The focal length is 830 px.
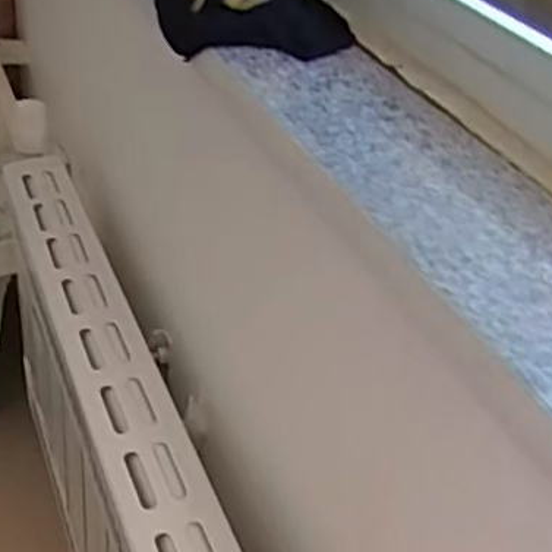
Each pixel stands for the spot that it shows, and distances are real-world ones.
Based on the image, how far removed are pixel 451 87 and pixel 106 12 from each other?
0.363m

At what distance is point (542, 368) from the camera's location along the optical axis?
0.957ft

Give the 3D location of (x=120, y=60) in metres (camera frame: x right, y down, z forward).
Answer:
(-0.135, -0.187, 0.724)

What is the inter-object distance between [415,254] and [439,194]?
0.178 ft

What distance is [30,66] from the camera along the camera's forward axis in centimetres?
111.9

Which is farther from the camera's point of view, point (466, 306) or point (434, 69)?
point (434, 69)

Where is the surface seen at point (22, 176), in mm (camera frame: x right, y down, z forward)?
(-240, -94, 783)

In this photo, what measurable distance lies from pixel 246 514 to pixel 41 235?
29.5cm

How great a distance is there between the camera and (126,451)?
0.539 meters

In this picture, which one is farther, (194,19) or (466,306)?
(194,19)

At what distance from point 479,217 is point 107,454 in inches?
11.81

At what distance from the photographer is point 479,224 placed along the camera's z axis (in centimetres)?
36.3

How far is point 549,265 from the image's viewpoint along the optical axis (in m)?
0.343

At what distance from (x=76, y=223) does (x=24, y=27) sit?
459 millimetres

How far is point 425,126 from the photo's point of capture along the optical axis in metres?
0.443

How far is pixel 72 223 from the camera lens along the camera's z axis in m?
0.739

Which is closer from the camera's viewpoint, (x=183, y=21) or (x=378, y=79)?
(x=378, y=79)

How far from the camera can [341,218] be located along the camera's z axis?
0.405m

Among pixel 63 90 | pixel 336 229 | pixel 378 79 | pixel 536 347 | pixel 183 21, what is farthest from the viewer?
pixel 63 90

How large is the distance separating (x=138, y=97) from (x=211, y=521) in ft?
1.244

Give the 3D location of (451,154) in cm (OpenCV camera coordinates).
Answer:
(8.7, -6.0, 41.8)

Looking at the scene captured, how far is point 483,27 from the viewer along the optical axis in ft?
1.439

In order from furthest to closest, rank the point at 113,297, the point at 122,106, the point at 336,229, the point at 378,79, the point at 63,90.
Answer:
the point at 63,90 → the point at 122,106 → the point at 113,297 → the point at 378,79 → the point at 336,229
